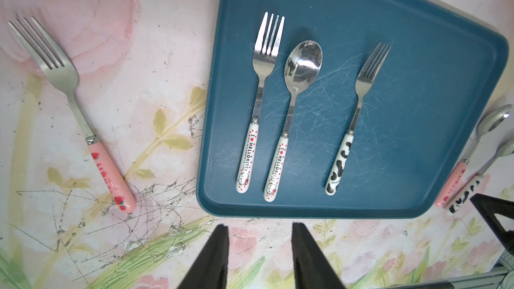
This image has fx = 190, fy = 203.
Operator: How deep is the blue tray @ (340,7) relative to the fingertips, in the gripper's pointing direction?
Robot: approx. 163 millimetres
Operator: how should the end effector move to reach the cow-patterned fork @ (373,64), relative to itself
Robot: right: 127 millimetres / up: 49 millimetres / forward: 161 millimetres
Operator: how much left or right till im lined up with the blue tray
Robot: right: 81 millimetres
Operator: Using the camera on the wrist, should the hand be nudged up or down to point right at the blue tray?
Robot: up
